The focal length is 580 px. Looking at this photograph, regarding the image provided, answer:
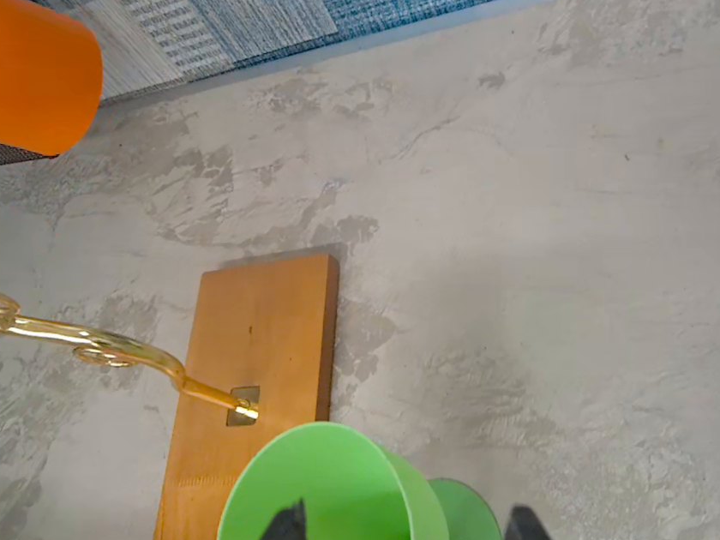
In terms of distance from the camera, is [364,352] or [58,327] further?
[364,352]

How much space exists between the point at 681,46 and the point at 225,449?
1.428ft

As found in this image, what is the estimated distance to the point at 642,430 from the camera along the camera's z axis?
33.7 cm

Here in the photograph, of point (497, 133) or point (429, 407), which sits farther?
point (497, 133)

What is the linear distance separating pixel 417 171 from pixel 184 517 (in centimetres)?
29.2

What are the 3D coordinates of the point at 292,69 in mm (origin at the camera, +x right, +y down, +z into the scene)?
(-67, -192, 582)

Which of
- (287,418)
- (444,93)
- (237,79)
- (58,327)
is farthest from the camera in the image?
(237,79)

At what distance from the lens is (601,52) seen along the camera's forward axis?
437 mm

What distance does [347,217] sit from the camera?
48.5 cm

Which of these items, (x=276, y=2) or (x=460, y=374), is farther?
(x=276, y=2)

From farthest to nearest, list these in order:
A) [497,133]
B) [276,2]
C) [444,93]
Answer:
[276,2], [444,93], [497,133]

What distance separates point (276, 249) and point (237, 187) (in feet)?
0.286

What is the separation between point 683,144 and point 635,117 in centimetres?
3.9

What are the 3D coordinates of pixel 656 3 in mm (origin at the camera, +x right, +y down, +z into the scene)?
(238, -200, 433)

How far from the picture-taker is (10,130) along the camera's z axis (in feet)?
1.020

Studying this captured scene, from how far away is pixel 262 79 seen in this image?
1.958 feet

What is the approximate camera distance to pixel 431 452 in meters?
0.387

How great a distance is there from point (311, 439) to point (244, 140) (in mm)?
385

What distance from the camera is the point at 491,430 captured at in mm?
374

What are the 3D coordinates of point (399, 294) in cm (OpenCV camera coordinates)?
(3.1, 1.6, 43.8)

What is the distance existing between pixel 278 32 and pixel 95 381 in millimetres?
360

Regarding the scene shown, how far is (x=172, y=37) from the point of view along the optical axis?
24.48 inches

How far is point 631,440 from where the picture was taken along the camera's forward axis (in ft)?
1.109
